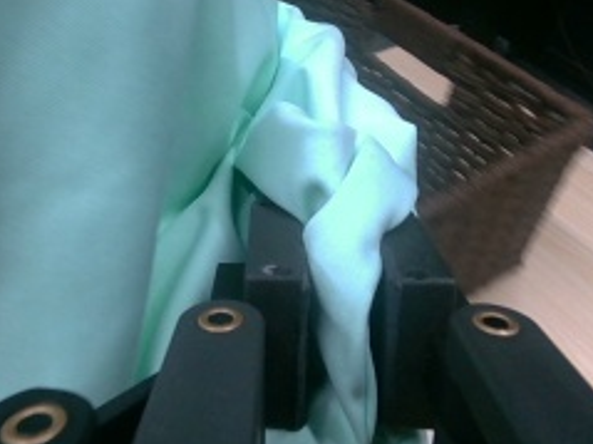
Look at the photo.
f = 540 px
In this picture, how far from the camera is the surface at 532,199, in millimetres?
298 millimetres

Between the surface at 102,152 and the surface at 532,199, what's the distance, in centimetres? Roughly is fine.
26 centimetres

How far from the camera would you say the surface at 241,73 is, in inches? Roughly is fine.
4 inches

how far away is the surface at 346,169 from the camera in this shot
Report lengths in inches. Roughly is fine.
4 inches

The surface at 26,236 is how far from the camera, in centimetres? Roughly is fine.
8 centimetres

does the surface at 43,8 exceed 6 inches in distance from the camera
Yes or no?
no

